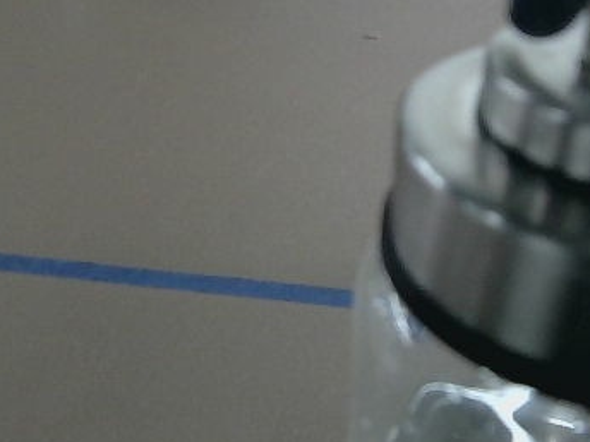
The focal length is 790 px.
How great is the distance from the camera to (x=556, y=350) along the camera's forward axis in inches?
2.84

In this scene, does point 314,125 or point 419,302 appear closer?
point 419,302

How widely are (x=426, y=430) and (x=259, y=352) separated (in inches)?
6.44

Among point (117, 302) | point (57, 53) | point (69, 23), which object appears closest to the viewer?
point (117, 302)

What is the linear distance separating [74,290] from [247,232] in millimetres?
72

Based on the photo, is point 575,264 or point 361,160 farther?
point 361,160

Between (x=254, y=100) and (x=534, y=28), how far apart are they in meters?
0.372

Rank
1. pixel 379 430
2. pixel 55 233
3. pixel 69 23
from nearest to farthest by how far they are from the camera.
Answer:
pixel 379 430 → pixel 55 233 → pixel 69 23

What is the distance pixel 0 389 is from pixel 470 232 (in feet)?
0.771

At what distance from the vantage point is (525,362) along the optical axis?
0.245 feet

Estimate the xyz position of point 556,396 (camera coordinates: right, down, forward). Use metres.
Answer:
(0.025, 0.017, 0.075)

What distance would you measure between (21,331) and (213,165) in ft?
0.412

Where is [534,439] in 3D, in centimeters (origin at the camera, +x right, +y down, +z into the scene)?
(3.4, 3.1, 11.1)

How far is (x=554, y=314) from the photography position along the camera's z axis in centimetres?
7.1

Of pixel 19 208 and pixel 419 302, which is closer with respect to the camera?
pixel 419 302

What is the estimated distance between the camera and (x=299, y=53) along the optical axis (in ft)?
1.606

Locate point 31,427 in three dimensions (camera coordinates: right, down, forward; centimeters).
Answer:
(-8.1, 6.4, 26.1)

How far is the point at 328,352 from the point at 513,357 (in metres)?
0.213

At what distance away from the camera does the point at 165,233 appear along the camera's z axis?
1.124 feet

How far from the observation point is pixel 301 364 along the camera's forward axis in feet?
0.921

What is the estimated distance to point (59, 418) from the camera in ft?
0.867

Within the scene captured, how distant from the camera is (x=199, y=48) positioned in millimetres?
494

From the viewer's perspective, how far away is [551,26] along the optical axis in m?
0.074
